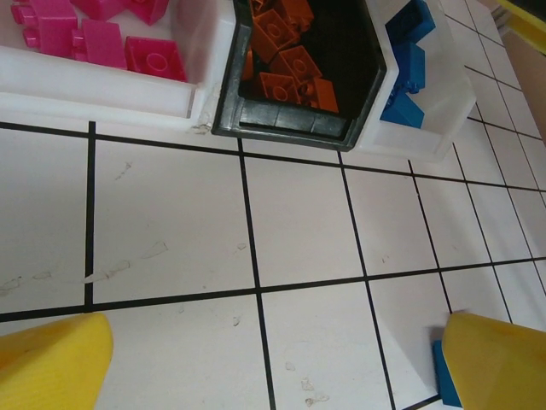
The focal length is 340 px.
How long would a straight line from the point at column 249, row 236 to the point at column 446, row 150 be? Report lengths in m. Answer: 0.221 m.
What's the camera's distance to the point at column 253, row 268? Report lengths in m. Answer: 0.228 m.
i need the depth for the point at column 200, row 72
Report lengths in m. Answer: 0.198 m.
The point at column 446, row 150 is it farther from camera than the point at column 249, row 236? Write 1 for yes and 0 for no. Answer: 1
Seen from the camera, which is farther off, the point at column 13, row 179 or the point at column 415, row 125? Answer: The point at column 415, row 125.
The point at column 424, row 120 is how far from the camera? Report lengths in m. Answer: 0.341 m.
